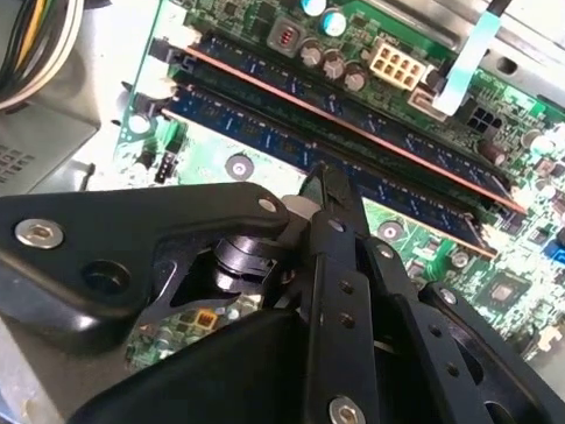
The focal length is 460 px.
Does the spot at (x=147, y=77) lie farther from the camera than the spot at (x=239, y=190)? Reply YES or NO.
YES
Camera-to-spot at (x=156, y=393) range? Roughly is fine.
About 62 mm
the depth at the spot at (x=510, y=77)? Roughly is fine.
About 184 mm
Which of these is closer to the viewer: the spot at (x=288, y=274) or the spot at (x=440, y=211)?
The spot at (x=288, y=274)
